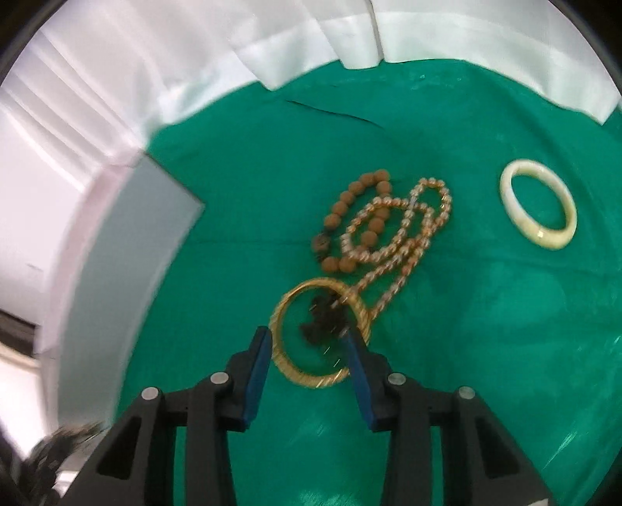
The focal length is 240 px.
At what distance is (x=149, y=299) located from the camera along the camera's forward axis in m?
0.222

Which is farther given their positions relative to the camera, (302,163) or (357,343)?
(302,163)

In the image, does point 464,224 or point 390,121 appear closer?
point 464,224

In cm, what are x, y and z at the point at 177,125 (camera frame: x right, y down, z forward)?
(-29.9, -32.5, 41.7)

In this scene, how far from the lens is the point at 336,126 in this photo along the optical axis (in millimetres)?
213

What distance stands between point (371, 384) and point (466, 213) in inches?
5.22

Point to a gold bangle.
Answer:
(311, 379)

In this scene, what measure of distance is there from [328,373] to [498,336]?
4.20 inches

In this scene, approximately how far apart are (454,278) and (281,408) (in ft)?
0.446

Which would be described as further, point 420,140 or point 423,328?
point 420,140

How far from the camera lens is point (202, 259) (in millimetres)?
211

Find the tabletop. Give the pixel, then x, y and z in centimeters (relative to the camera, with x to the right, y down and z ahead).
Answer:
(447,350), at (7.9, 4.7, 11.4)

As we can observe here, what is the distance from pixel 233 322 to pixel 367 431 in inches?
4.78

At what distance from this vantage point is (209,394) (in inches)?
2.47

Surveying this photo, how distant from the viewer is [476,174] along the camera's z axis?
0.463 feet

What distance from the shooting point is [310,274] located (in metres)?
0.164

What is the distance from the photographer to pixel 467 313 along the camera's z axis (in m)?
0.116

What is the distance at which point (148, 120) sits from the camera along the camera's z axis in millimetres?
422

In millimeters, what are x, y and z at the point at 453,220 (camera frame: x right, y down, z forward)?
(98, -32, 138)
